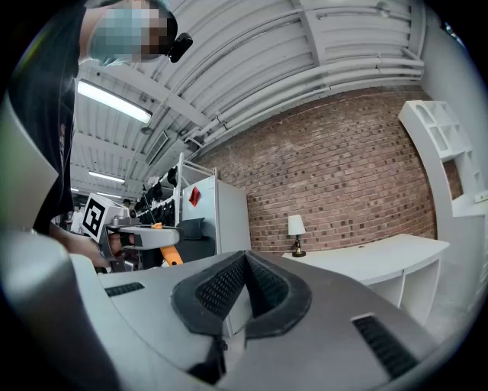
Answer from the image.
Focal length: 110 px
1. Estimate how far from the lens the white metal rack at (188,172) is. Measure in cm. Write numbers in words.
One hundred forty-five centimetres.
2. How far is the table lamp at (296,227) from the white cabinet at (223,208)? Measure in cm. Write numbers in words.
Sixty-nine centimetres.
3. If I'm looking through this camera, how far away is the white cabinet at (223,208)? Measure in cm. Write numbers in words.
One hundred three centimetres.
